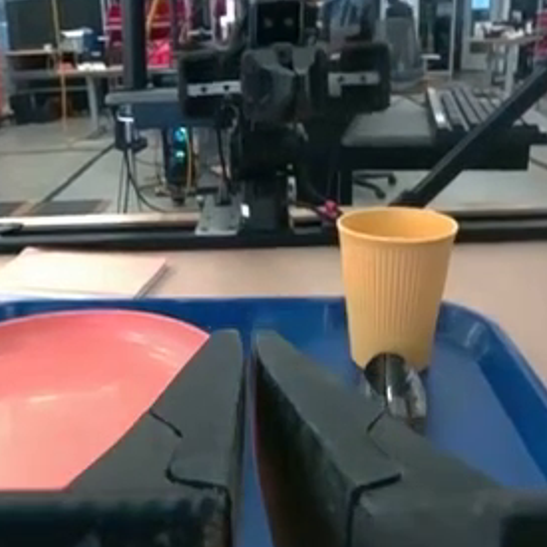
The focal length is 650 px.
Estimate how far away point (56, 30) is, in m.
4.955
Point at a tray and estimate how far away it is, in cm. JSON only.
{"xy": [502, 426], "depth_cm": 41.6}
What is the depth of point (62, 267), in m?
0.682
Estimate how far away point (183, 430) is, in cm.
6.9
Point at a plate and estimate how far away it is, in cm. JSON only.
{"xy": [2, 410], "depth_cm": 43.3}
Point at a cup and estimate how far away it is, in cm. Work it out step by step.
Location: (400, 289)
Opposite edges: (345, 288), (444, 288)
Apparent span = 444 - 345 = 99 px
True span ≈ 7.1 cm
Depth = focal length · true span / apparent span = 650 · 7.1 / 99 = 46.6 cm
